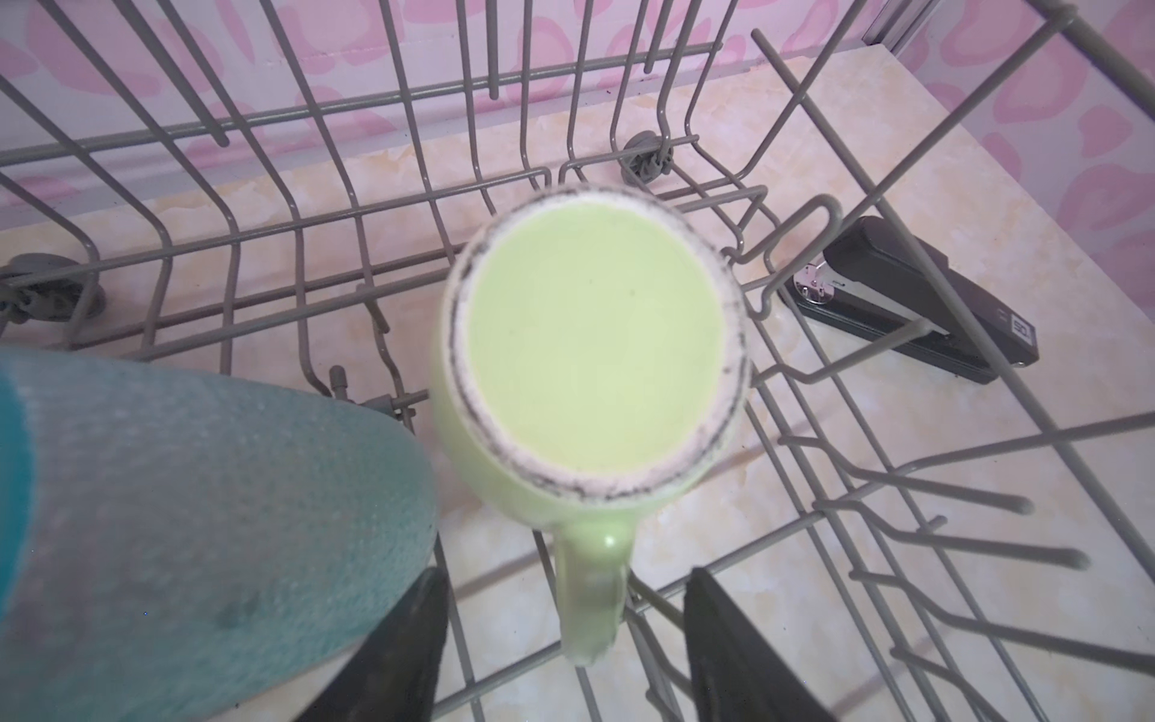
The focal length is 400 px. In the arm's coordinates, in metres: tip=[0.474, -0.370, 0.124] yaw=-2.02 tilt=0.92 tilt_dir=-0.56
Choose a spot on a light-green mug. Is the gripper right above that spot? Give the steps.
Light-green mug: pixel (594, 350)
Spot straight below the gripper: (558, 594)
Offset right in the picture ≈ 0.001 m
Offset up in the picture ≈ 0.038 m
Picture right, in the arm's axes = (cos(yaw), sin(yaw)) = (cos(-2.02), sin(-2.02)) = (-0.434, -0.901)
Picture up, in the arm's axes = (-sin(yaw), cos(yaw)) = (0.901, -0.434)
Move = offset right * picture right + offset up * picture up = 0.001 * (-0.434, -0.901) + 0.038 * (0.901, -0.434) = (0.034, -0.017) m
Goal = tip + move = (0.474, -0.370) + (0.034, -0.017) = (0.508, -0.387) m
Length of the move = sqrt(0.034^2 + (-0.017)^2) = 0.038 m
Lined up (within 0.02 m)? 0.038 >= 0.02, so no
